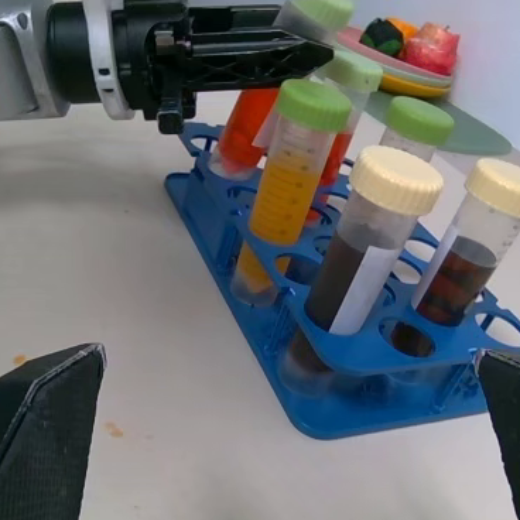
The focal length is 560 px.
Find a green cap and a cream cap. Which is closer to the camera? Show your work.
Green cap: pixel (411, 117), depth ≈ 27.4 cm
Cream cap: pixel (390, 178), depth ≈ 20.2 cm
Comparison: 20.2 < 27.4
Closer: cream cap
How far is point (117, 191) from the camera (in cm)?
37.9
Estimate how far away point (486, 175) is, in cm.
23.6
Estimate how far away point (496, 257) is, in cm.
25.8
